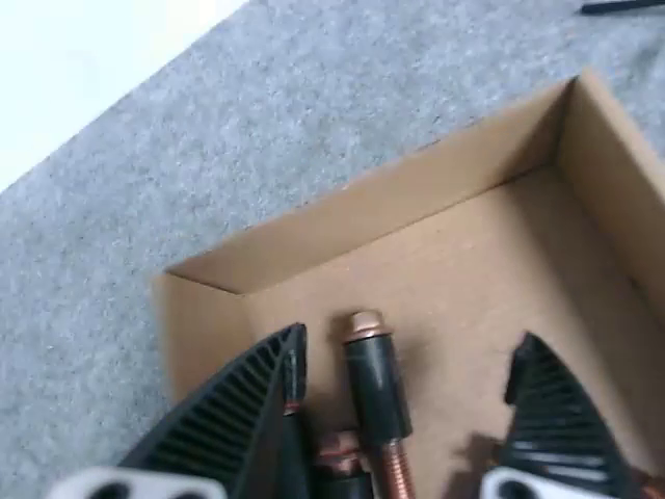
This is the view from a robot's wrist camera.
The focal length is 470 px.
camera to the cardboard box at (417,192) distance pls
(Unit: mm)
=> 165 millimetres
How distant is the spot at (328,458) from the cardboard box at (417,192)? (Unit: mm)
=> 95 millimetres
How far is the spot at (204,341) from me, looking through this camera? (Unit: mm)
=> 165 millimetres
